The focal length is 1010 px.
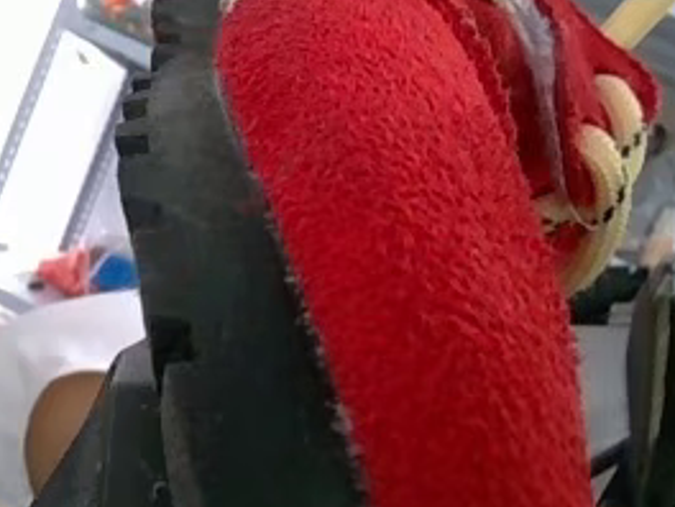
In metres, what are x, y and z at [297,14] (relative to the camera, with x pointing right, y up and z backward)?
(-0.003, 0.017, -0.071)

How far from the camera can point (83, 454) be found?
0.074m

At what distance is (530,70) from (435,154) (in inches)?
1.11

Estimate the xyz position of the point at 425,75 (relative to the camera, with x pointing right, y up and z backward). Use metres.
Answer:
(0.006, 0.012, -0.068)

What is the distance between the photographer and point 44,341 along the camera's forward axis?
87.0 centimetres

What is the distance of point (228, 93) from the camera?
7.0cm

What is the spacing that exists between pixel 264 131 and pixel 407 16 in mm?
15

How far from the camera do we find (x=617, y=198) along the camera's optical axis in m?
0.096

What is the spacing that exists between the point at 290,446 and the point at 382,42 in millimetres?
29

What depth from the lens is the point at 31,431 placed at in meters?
0.819

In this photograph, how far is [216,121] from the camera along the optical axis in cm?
6.9

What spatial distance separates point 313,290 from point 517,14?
41 millimetres

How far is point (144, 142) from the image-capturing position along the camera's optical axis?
0.068 metres

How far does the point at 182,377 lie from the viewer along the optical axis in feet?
0.192

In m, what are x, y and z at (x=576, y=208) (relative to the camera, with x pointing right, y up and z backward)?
(0.021, 0.004, -0.094)

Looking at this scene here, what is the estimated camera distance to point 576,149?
0.091m
